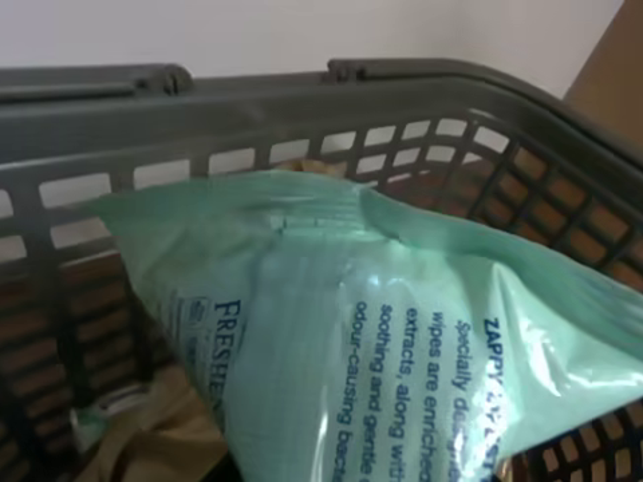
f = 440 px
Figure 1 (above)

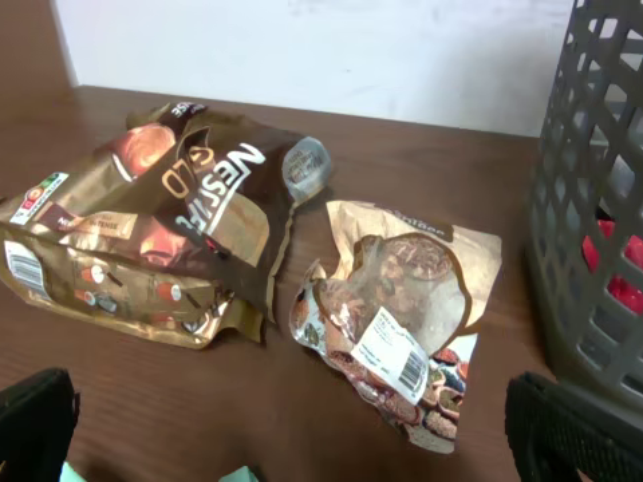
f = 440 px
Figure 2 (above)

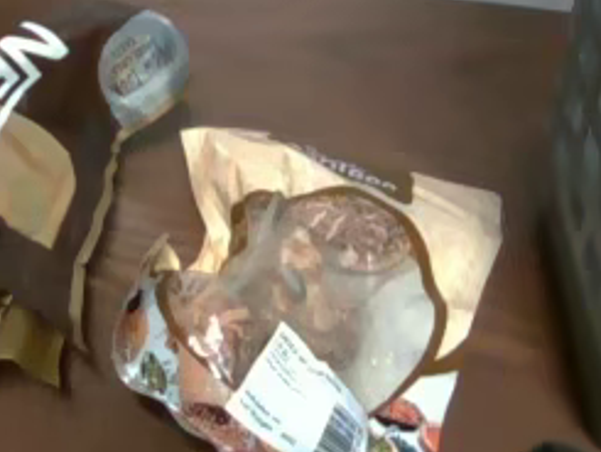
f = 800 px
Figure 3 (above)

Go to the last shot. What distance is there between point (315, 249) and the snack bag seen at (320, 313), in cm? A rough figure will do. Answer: Approx. 3 centimetres.
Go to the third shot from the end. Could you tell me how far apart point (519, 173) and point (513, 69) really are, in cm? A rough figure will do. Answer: Approx. 45 centimetres.
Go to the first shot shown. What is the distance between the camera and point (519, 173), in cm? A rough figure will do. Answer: Approx. 32 centimetres.
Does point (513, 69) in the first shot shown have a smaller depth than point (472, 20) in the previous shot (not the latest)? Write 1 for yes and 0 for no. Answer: 0
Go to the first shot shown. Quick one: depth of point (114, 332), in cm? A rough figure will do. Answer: Approx. 25 centimetres.
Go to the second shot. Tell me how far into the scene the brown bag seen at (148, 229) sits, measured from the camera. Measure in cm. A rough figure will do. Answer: Approx. 27 centimetres.
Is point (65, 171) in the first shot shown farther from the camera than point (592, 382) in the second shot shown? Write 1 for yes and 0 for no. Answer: 0
